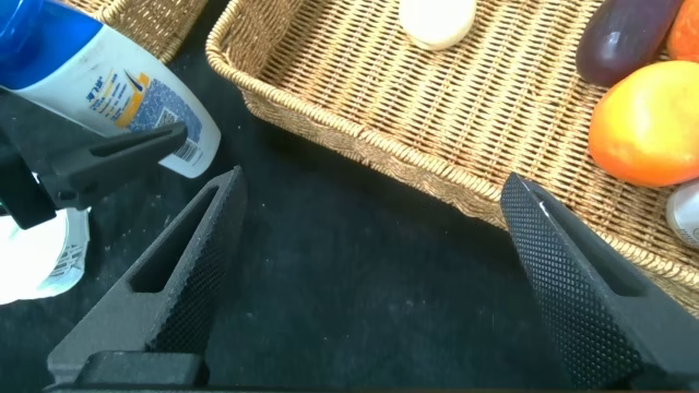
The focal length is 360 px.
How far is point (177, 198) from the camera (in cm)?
30.1
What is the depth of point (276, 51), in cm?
30.7
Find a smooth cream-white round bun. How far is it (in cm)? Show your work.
Pixel: (435, 20)
Edge pixels: (401, 25), (472, 25)
Size in pixels = 472 − 401 = 71 px
Physical size ≈ 5.3 cm
Distance from the camera = focal length × physical size / size in pixels = 360 × 5.3 / 71 = 26.9 cm
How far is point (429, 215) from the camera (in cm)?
26.4
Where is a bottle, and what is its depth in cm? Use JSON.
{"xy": [76, 67], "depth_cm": 17.3}
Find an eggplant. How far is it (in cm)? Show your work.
Pixel: (629, 23)
Edge pixels: (591, 19), (656, 51)
Size in pixels = √((656 − 591)² + (51 − 19)²) = 72 px
Physical size ≈ 4.5 cm
Distance from the camera = focal length × physical size / size in pixels = 360 × 4.5 / 72 = 22.5 cm
